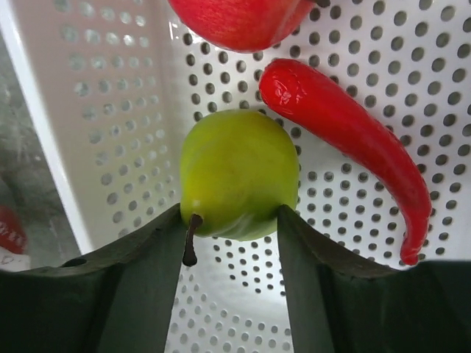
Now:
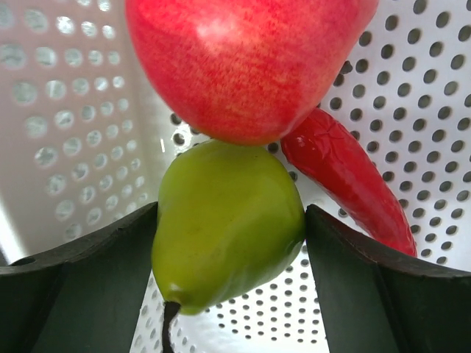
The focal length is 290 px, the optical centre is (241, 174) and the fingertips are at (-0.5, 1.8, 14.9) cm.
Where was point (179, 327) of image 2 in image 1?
[196, 283]
